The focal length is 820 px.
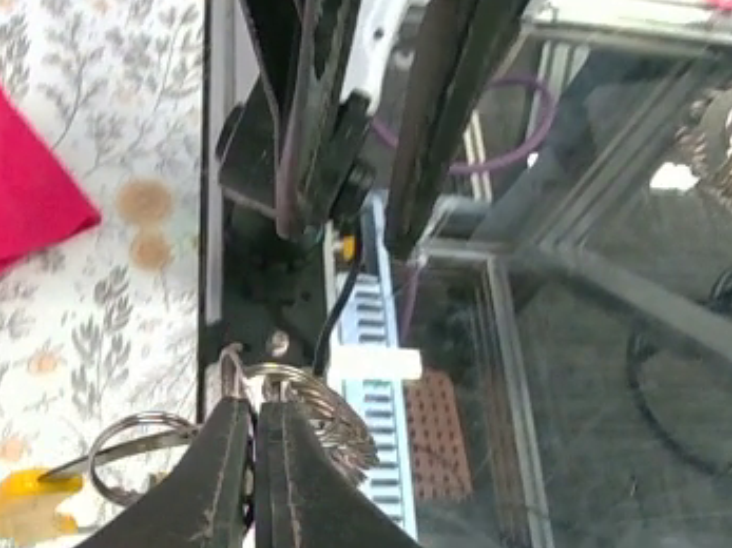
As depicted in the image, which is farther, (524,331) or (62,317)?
(524,331)

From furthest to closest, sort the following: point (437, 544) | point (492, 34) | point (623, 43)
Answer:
point (623, 43) → point (437, 544) → point (492, 34)

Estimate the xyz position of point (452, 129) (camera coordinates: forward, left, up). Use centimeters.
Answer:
(14.4, -1.4, 2.5)

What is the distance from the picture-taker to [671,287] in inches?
25.70

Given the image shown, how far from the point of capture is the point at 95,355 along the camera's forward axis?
0.50m

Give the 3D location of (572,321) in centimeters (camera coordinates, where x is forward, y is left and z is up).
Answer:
(61.3, -14.7, -3.5)

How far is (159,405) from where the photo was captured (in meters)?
0.49

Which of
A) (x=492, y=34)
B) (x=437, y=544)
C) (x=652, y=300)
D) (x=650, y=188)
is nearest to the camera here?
(x=492, y=34)

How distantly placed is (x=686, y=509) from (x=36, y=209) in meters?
0.47

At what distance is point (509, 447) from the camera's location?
546mm

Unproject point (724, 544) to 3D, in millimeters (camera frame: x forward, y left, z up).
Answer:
(552, -232, -177)

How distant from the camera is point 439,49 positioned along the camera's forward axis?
151 mm

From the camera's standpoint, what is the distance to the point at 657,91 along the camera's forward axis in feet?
2.51

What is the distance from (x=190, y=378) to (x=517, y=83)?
39.3cm

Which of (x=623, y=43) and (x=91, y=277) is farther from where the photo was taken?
(x=623, y=43)

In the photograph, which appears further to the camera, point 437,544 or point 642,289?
point 642,289

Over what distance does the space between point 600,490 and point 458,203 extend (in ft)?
0.76

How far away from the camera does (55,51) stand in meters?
0.61

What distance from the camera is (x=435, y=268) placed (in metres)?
0.60

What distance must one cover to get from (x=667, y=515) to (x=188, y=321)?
33.8 cm

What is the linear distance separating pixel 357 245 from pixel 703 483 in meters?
0.28

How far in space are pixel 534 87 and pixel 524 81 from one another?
0.01 meters

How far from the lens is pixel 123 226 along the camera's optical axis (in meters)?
0.55
